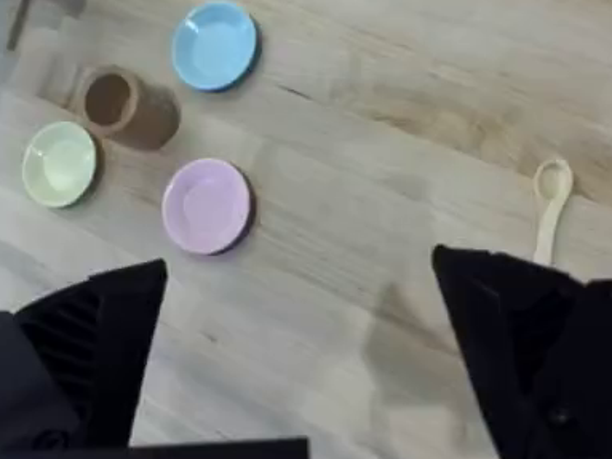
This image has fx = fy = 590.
Compare the pink plate at (208, 199) with the spoon at (555, 178): which one is closer to the camera?
(A) the pink plate
(B) the spoon
B

How distant is the spoon at (555, 178) from the small pale yellow plate at (58, 167)?
(A) 42.0 cm
(B) 280.4 cm
(C) 79.1 cm
(D) 148.9 cm
A

Estimate the tan cup at (125, 107)'s real width, not how big it looks in the image.
(A) 5.2 cm
(B) 7.7 cm
A

Quick question, how long is the tan cup at (125, 107)?
(A) 8.3 cm
(B) 4.5 cm
A

The tan cup at (125, 107) from the pink plate at (208, 199), distance?
(A) 33.9 cm
(B) 10.6 cm
(C) 18.9 cm
(D) 5.9 cm
B

What is the depth value of the small pale yellow plate at (58, 167)?
(A) 53.8 cm
(B) 7.2 cm
(C) 14.1 cm
(D) 27.6 cm
A

